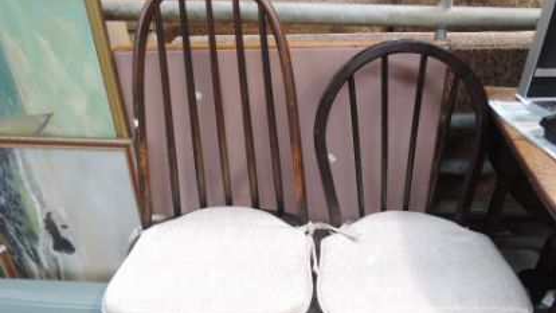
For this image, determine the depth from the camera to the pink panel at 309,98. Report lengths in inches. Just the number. 48.0
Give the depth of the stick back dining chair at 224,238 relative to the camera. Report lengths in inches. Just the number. 43.6
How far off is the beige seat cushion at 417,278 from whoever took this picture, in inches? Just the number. 41.0
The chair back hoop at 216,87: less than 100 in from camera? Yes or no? yes
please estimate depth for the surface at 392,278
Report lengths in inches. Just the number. 41.1
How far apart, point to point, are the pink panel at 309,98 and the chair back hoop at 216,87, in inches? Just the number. 8.6
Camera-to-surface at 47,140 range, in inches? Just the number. 49.1
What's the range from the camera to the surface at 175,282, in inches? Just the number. 39.9
